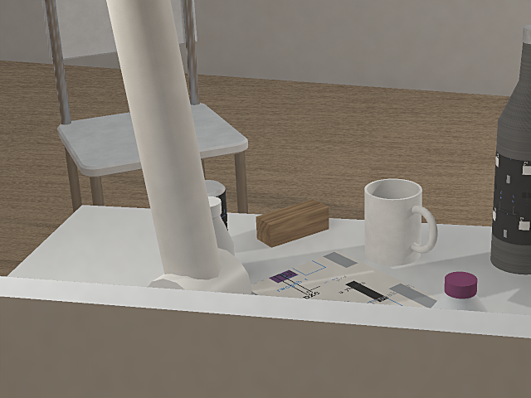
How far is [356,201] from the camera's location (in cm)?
317.9

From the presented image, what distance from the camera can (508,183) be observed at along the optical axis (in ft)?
3.669

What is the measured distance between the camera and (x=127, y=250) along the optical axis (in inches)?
49.91

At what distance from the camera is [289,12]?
4.530 meters

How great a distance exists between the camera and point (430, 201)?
315.6cm

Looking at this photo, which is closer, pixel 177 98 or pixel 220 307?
pixel 220 307

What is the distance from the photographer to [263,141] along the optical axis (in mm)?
3815

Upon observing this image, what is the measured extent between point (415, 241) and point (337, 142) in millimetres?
2594

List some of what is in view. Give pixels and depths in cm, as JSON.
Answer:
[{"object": "block", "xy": [292, 223], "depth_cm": 126.3}]

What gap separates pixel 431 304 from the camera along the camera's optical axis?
1092 mm

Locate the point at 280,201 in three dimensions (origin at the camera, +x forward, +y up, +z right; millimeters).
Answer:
(3216, -7, 53)

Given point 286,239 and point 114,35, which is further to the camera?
point 286,239

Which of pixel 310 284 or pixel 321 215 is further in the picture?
pixel 321 215

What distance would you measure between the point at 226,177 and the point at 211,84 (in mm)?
1333

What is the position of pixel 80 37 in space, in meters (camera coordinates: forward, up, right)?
(2.547, 0.443, -0.509)

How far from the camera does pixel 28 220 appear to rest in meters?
3.154

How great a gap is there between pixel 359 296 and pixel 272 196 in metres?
2.142

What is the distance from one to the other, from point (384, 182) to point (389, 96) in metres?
3.172
